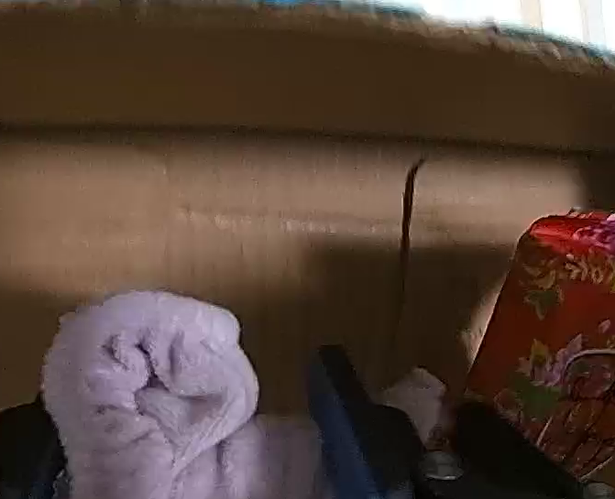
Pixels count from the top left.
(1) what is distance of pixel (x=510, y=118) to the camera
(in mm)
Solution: 139
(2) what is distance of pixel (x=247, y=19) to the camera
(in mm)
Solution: 64
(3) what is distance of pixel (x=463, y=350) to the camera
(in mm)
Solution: 209
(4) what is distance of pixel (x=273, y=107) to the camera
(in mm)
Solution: 127
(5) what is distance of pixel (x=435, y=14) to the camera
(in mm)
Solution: 69
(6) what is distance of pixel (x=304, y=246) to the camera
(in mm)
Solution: 181
